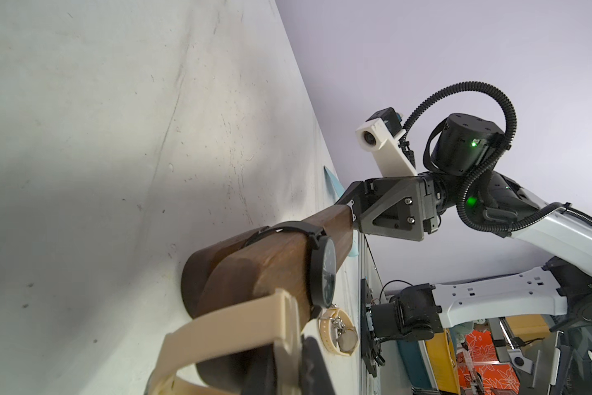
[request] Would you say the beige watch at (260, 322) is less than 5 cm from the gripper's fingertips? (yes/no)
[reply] yes
